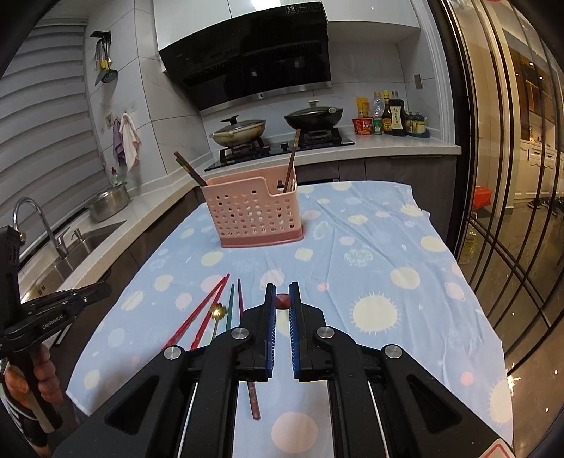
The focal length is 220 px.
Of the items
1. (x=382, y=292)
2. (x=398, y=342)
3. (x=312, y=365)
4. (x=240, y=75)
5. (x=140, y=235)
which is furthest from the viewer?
(x=240, y=75)

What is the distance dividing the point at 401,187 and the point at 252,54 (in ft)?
3.289

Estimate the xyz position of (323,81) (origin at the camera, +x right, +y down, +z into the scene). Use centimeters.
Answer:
(24.5, -95.5, 107.6)

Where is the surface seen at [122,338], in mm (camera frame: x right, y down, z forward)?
(-286, 180, 279)

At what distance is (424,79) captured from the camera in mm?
796

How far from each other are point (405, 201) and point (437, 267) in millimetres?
256

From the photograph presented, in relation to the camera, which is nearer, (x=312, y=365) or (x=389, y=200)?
(x=312, y=365)

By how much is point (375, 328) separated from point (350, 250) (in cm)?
16.9

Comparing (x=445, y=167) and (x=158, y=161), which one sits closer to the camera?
(x=445, y=167)

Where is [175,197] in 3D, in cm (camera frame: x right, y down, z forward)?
(-45.1, -16.7, 82.8)

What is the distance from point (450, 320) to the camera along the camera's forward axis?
21.2cm

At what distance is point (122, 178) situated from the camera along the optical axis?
95.9 cm

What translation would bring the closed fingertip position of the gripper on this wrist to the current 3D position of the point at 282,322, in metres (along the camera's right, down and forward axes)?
(-0.002, 0.080, 0.154)

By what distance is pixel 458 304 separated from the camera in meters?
0.226

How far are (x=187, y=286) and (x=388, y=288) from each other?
0.348 metres

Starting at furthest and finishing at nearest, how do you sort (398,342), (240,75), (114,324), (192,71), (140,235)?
(240,75) → (192,71) → (140,235) → (114,324) → (398,342)

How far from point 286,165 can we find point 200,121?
4.126 feet

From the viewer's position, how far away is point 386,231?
16.08 inches

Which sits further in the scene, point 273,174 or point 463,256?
point 463,256

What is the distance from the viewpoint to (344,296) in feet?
0.976

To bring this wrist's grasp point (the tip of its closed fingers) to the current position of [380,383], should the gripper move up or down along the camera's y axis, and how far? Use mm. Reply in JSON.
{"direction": "down", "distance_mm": 17}

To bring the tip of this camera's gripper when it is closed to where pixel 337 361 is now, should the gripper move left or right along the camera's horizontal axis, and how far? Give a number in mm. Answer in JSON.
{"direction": "right", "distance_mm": 17}

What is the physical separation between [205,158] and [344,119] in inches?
38.12

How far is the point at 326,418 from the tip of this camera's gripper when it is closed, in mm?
154

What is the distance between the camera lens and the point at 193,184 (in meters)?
0.966

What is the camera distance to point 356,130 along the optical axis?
1.157 metres

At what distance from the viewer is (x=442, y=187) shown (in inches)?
33.91
